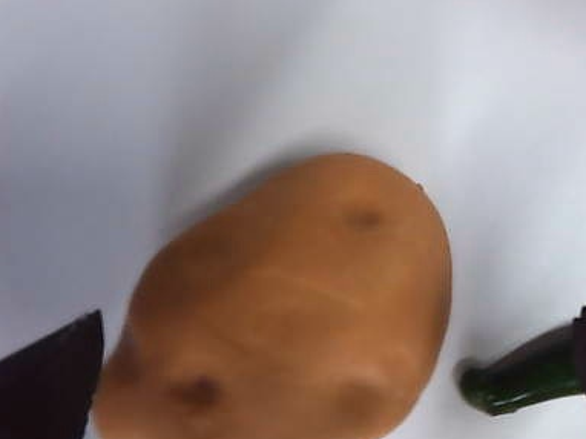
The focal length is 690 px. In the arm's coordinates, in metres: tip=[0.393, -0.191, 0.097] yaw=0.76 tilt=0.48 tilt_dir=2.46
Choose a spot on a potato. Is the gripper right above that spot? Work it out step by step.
Potato: pixel (276, 327)
Where the gripper would land: (344, 329)
Error right in the picture ~ -0.014 m
Error up in the picture ~ 0.001 m
Picture right, in the arm's axes = (cos(yaw), sin(yaw)) = (cos(0.76), sin(0.76)) = (0.725, 0.689)
Picture up, in the arm's axes = (-sin(yaw), cos(yaw)) = (-0.689, 0.725)
Move = error right * picture right + error up * picture up = -0.014 * (0.725, 0.689) + 0.001 * (-0.689, 0.725) = (-0.011, -0.009) m
New position = tip + move = (0.393, -0.191) + (-0.011, -0.009) = (0.382, -0.200) m
Distance to move = sqrt((-0.011)**2 + (-0.009)**2) = 0.014 m
Lined up (within 0.02 m)? 0.014 < 0.02, so yes
